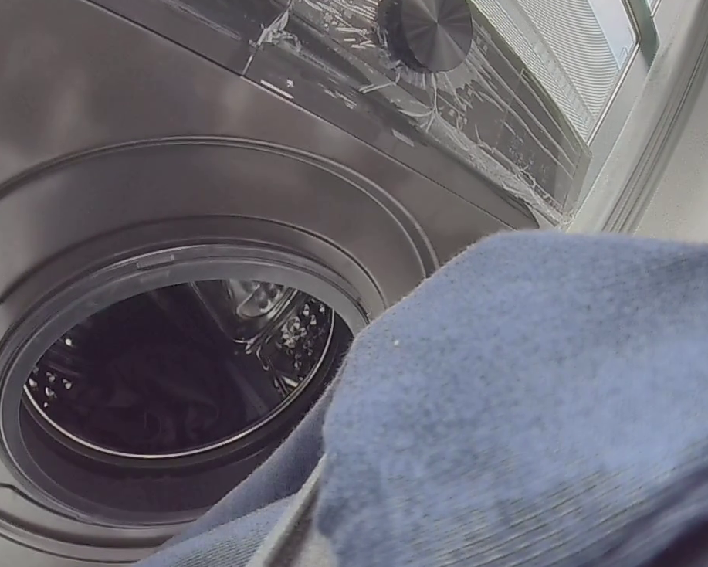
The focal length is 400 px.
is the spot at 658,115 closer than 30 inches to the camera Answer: No
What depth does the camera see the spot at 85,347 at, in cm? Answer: 49 centimeters
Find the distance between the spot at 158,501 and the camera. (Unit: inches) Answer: 15 inches
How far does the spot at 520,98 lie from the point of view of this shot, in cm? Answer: 28 centimeters
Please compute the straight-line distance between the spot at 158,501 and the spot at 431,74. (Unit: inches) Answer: 18 inches
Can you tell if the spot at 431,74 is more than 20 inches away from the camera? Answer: No
